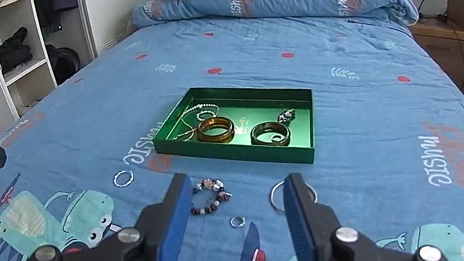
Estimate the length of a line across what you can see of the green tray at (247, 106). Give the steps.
Physical size: about 31.2 cm
Opposite edges: (163, 124), (313, 126)
Apparent size = sqrt((313 - 163)^2 + (126 - 124)^2) = 150 px
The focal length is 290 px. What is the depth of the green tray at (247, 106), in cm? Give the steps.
Depth = focal length * physical size / apparent size = 290 * 31.2 / 150 = 60.3 cm
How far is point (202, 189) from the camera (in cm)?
45.4
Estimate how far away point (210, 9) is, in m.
1.472
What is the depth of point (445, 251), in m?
0.277
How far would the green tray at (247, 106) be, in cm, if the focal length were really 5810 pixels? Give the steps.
Depth = focal length * physical size / apparent size = 5810 * 31.2 / 150 = 1208.5 cm
